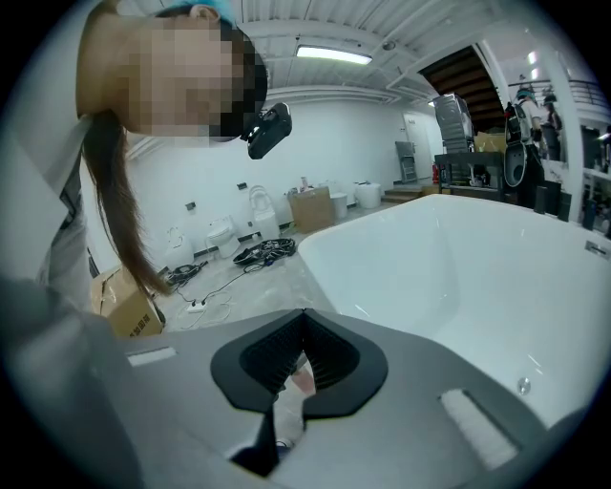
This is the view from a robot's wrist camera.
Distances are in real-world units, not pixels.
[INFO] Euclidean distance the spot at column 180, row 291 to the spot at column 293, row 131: 318 cm
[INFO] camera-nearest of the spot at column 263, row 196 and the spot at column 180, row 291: the spot at column 180, row 291
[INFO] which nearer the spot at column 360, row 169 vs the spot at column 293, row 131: the spot at column 293, row 131
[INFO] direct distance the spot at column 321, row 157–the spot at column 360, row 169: 96 cm
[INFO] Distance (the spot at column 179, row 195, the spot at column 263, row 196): 172 cm
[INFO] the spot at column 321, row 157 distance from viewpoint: 271 cm
